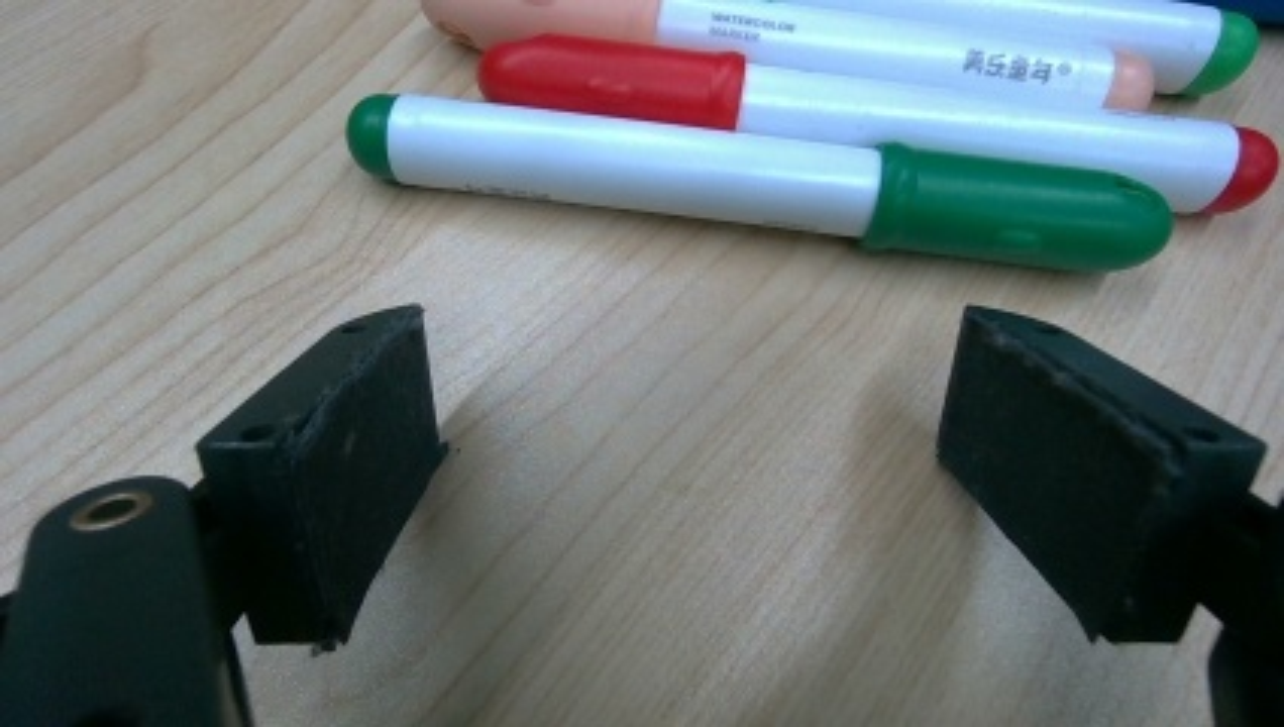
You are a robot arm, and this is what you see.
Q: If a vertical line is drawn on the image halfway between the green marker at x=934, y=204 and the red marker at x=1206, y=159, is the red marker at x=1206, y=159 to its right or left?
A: Right
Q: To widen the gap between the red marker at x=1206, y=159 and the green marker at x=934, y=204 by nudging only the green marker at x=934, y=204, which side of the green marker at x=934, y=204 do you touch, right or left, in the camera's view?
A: Right
